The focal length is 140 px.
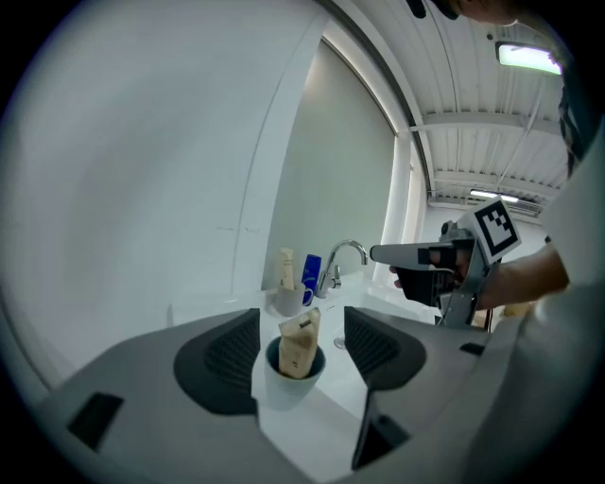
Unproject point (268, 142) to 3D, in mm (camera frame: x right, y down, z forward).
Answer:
(-98, -284, 352)

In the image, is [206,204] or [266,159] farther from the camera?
[266,159]

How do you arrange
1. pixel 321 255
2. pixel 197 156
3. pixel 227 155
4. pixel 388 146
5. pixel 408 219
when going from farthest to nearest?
pixel 408 219
pixel 388 146
pixel 321 255
pixel 227 155
pixel 197 156

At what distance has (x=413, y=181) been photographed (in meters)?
1.997

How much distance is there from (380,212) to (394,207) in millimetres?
300

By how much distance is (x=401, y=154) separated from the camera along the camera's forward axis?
1.392 metres

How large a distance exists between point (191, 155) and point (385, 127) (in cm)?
180.0

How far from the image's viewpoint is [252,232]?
1.247 ft

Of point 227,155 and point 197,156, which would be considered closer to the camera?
point 197,156

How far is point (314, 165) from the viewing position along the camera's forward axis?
65.5 cm

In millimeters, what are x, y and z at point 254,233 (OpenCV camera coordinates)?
(-135, -25, 385)

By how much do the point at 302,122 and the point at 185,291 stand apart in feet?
2.596

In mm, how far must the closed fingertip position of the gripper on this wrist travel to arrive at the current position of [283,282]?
324

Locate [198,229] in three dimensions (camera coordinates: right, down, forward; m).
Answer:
(-0.244, -0.030, 0.290)

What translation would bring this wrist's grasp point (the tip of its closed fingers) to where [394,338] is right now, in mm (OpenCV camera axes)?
(31, -12, -62)

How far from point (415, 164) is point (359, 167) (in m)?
1.974

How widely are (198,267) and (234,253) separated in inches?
3.93

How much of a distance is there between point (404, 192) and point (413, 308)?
4.508ft

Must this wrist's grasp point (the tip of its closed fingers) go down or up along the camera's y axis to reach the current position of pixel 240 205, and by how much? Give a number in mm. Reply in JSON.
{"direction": "up", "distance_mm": 147}

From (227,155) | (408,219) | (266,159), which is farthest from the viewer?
(408,219)

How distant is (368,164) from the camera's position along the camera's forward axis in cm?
100.2

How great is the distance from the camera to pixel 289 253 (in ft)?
1.510

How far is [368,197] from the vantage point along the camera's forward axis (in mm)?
1082

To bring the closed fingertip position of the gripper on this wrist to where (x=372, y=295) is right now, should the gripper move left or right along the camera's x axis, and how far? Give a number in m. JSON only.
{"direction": "right", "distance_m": 0.355}

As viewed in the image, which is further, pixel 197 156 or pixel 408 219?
pixel 408 219

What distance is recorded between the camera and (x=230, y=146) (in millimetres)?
292

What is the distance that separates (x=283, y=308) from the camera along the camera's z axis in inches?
15.07
